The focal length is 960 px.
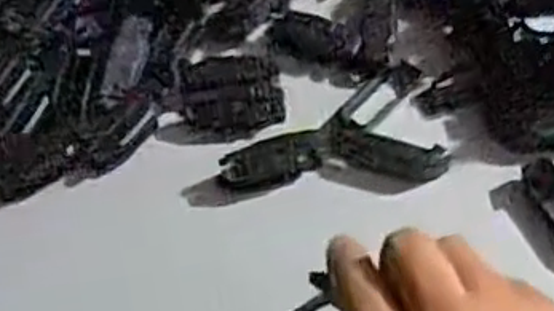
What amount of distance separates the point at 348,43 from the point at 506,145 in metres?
0.092

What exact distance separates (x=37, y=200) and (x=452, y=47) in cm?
21.0

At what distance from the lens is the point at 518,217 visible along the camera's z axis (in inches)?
16.93

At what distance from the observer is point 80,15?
45.4 cm

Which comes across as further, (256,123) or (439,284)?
(256,123)

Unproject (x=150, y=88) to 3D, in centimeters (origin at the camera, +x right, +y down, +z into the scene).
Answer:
(-6.0, -3.2, 45.3)

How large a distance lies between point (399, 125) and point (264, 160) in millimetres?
71

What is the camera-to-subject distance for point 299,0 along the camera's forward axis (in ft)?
1.561

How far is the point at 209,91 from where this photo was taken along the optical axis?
1.503 ft

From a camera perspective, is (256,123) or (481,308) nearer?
(481,308)

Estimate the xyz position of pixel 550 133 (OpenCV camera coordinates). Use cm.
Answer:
(12.8, -1.1, 44.9)

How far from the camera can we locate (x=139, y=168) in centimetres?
44.5

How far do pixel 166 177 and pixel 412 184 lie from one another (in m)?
0.114

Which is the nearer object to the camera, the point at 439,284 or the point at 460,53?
the point at 439,284

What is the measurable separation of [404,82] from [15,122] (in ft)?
0.610

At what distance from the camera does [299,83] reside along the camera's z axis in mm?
468

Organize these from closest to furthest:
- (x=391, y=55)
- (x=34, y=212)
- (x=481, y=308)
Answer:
(x=481, y=308) → (x=34, y=212) → (x=391, y=55)

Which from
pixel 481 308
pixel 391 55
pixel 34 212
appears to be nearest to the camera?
pixel 481 308

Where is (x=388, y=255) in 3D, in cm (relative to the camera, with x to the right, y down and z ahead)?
(3.9, 3.5, 33.3)

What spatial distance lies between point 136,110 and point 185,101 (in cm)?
2.4

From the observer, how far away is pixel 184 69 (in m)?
0.460

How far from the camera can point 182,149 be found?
450mm

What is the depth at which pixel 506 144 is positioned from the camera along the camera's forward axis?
45.2 cm
